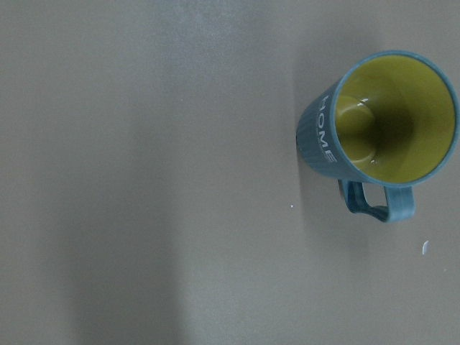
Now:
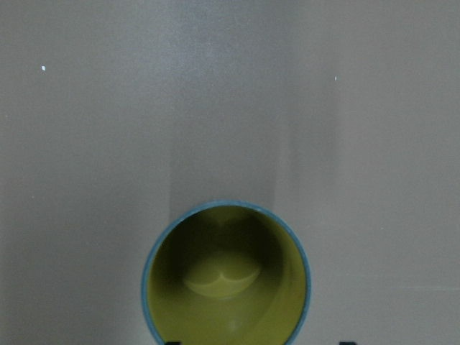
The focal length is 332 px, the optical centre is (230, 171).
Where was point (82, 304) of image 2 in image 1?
[228, 186]
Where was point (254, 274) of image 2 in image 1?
[371, 154]
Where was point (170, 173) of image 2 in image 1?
[293, 74]
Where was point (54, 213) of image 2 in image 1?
[201, 112]
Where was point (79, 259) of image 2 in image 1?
[223, 149]
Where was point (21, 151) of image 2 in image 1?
[170, 61]
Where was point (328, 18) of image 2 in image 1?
out of view
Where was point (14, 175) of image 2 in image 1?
[165, 82]
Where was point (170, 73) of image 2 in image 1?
out of view
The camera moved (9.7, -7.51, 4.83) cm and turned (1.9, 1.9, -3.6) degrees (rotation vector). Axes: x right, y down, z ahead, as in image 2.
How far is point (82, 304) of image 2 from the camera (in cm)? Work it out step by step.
Match in image 1: (228, 186)
Lens distortion: small
Corrected for the turn = (228, 186) rotated by (-1.9, -1.9, 3.6) degrees = (216, 197)
Disparity in x = 216 - 82 = 134 px
Pixels from centre = 216 - 230 = -14 px
Depth = (focal length × move right - pixels from centre × move ahead) / disparity = (332 × 9.7 - (-14) × 4.83) / 134 = (3220.4 - (-67.62)) / 134 = 3288.02 / 134 = 24.5 cm
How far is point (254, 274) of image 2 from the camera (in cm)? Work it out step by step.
Match in image 1: (371, 154)
Lens distortion: small
Corrected for the turn = (371, 154) rotated by (-1.9, -1.9, 3.6) degrees = (359, 174)
Disparity in x = 359 - 254 = 105 px
Pixels from centre = 359 - 230 = 129 px
Depth = (focal length × move right - pixels from centre × move ahead) / disparity = (332 × 9.7 - 129 × 4.83) / 105 = (3220.4 - 623.07) / 105 = 2597.33 / 105 = 24.7 cm
